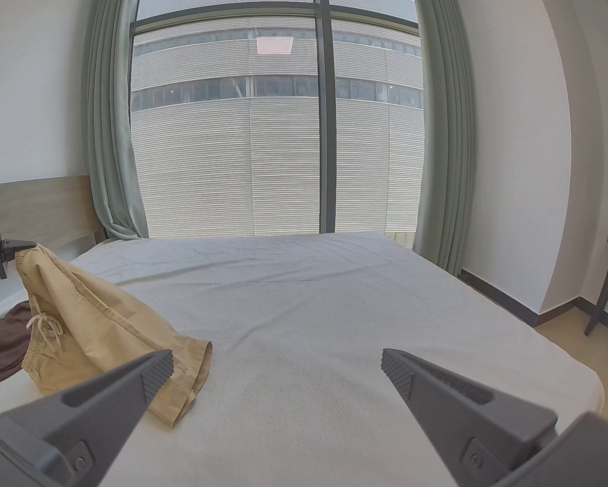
> What is the distance between the camera and pixel (142, 226) in centimetres? Just the number.
134
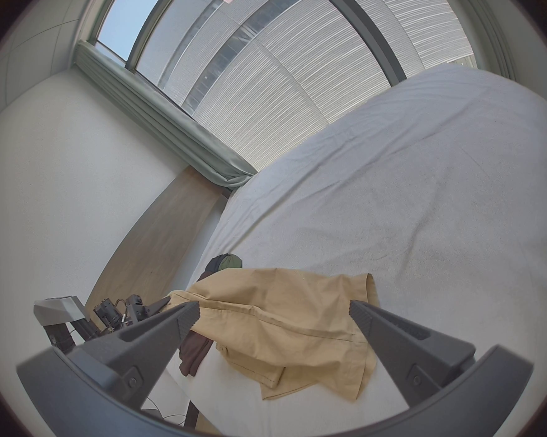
> What is the distance between the camera and pixel (171, 182) in centimetres? Just the number.
116
